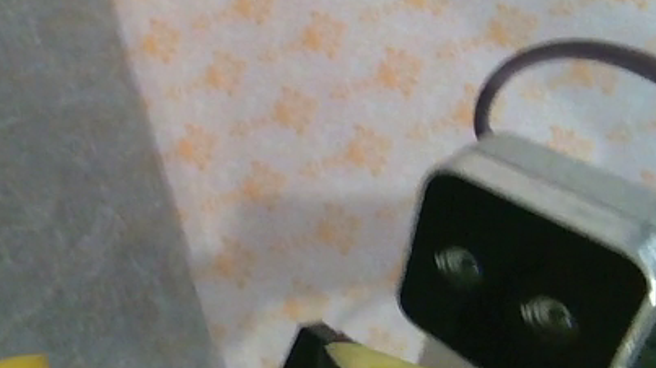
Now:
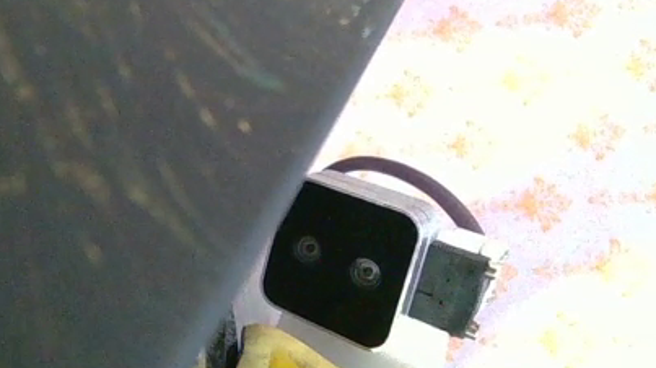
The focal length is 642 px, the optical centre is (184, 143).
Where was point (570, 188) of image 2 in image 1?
[418, 49]
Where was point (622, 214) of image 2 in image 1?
[468, 59]
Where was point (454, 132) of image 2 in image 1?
[303, 27]
